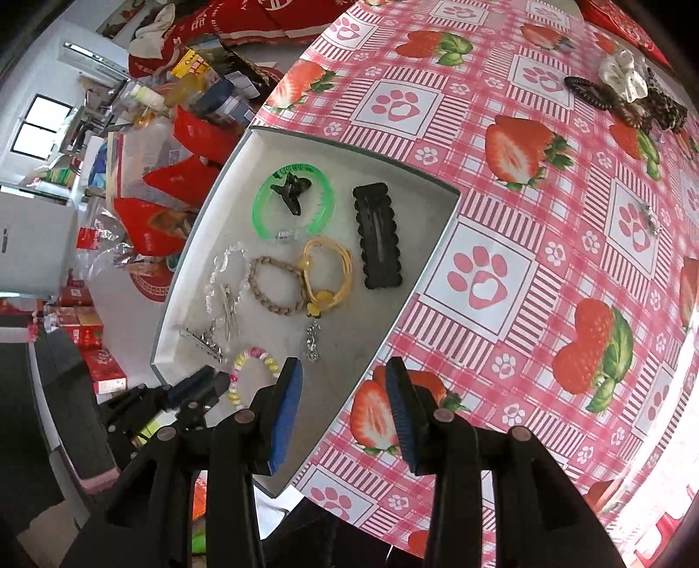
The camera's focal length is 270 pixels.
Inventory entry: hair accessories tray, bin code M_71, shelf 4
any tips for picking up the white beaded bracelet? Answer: pinch gently, don't snag the beads
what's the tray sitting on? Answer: a pink checked tablecloth with strawberries and paw prints
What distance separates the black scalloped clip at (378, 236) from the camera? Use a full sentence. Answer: The estimated depth of the black scalloped clip at (378, 236) from the camera is 19.5 centimetres.
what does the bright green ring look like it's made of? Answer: It looks like translucent plastic or rubber.
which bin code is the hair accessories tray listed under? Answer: It's listed under bin code M_71.
